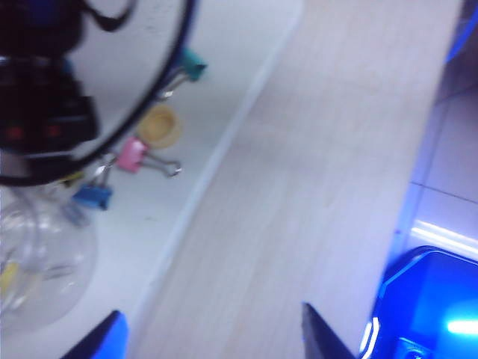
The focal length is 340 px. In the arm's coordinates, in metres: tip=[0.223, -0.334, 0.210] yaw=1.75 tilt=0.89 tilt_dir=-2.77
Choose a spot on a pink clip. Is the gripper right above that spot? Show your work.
Pink clip: pixel (133, 152)
Where the gripper would land: (288, 313)
Error right in the picture: about -0.112 m
Error up in the picture: about 0.116 m
Picture right, in the arm's axes = (cos(yaw), sin(yaw)) = (cos(1.75), sin(1.75)) = (-0.178, 0.984)
Picture up, in the arm's axes = (-sin(yaw), cos(yaw)) = (-0.984, -0.178)
Move = error right * picture right + error up * picture up = -0.112 * (-0.178, 0.984) + 0.116 * (-0.984, -0.178) = (-0.094, -0.131) m
Target = tip + move = (0.223, -0.334) + (-0.094, -0.131) = (0.129, -0.465) m
Length of the move = sqrt((-0.094)^2 + (-0.131)^2) = 0.161 m
Lined up (within 0.02 m)? 0.161 >= 0.02, so no
